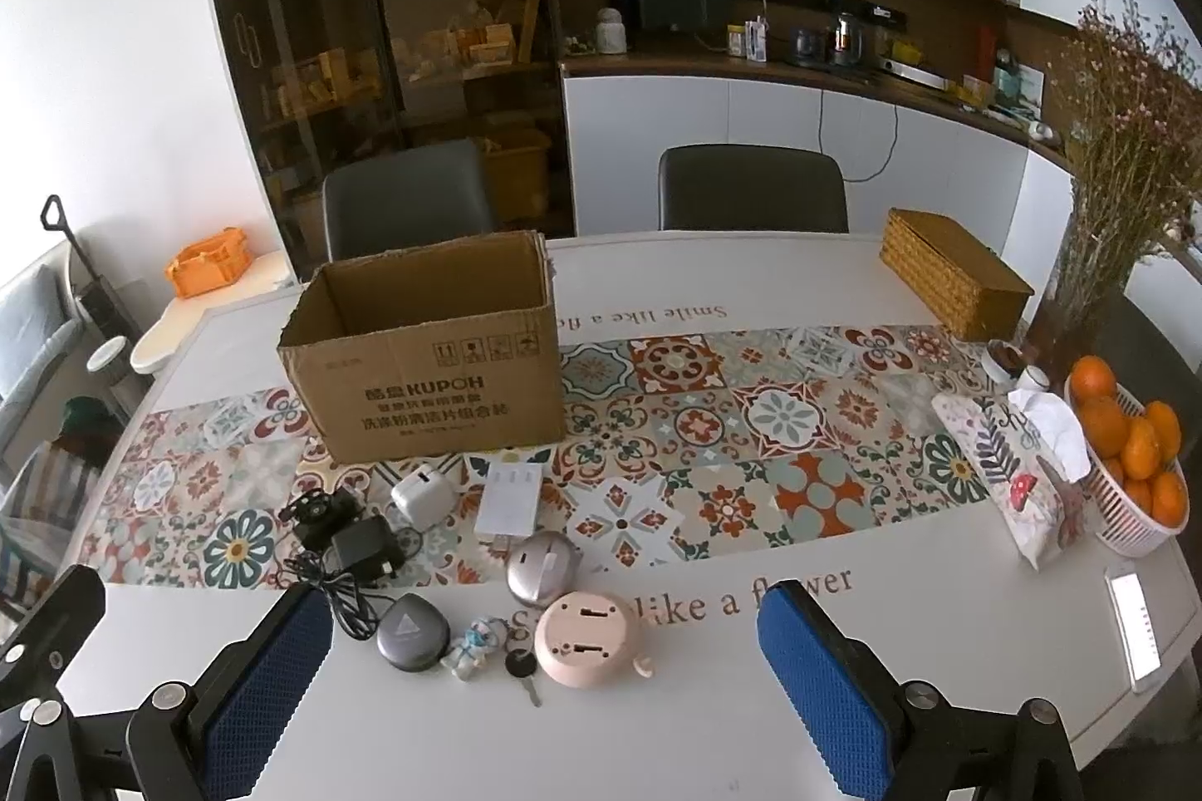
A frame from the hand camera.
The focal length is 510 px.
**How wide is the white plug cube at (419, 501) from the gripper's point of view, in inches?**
About 1.9 in.

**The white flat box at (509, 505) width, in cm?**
Just about 4.9 cm.

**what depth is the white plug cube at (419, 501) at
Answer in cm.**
Close to 40.5 cm.

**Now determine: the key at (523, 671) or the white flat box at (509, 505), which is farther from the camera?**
The white flat box is the more distant one.

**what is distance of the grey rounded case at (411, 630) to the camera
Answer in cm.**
Approximately 33.9 cm.

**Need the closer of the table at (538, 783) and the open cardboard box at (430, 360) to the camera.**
The table is nearer.

